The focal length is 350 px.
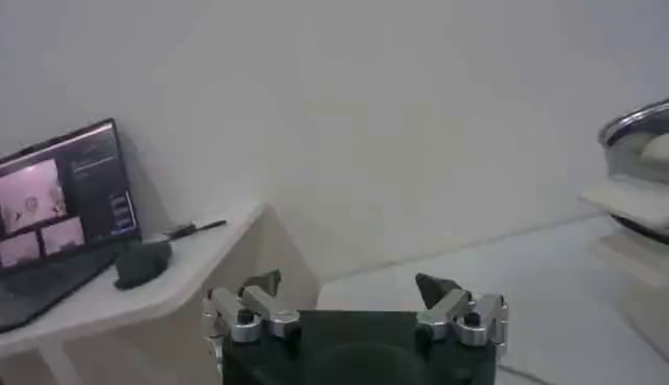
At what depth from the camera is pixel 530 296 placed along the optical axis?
486 mm

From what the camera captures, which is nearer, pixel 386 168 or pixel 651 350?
pixel 651 350

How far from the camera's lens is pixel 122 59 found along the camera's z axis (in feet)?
2.09

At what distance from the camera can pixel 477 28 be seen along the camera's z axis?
0.56 m

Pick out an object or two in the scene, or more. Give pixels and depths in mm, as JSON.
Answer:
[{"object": "laptop", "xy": [64, 208], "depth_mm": 670}]

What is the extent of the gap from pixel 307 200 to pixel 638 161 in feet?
1.63

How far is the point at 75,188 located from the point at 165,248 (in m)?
0.34

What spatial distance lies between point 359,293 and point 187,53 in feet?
1.77

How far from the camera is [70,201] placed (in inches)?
26.32

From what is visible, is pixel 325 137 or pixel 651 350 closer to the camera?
pixel 651 350

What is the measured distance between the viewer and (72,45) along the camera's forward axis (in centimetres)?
64.0

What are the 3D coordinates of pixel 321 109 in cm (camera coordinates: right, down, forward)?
(-2.0, -15.2, 62.7)

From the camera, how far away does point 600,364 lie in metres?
0.36

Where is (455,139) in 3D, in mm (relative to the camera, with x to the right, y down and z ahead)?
(220, -96, 617)

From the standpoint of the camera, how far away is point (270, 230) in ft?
2.32

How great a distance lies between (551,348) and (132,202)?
70.6 centimetres

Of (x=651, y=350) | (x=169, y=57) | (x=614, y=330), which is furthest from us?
(x=169, y=57)

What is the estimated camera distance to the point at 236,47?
0.61 meters
